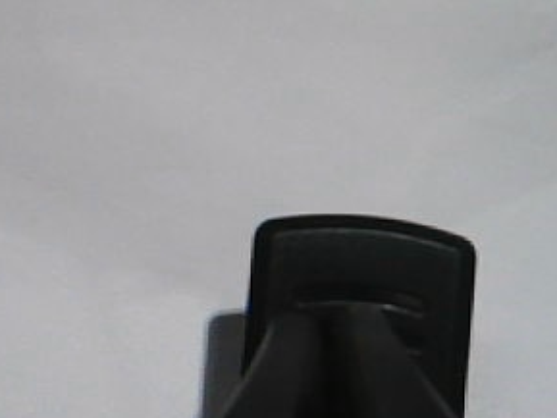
What depth would a depth sensor at the camera report for point [259, 172]? Answer in inches. Spell it out.
=> Nine inches.
I want to know how far the creased white paper sheet located at [211, 27] is from the camera. Answer in inches. Spell it out.
=> Nine inches.
Distance of the creased white paper sheet located at [211, 27] relative to point [434, 12]? Answer in inches. Spell it out.
=> Two inches.
Quick one: depth of point [434, 12]? Answer in inches. Spell it out.
=> Nine inches.
Is the distance from the camera to point [53, 112] smaller than the distance from the camera to point [342, 245]?
=> No.
what depth is point [157, 95] at
Answer in inches. Spell it out.
=> Nine inches.
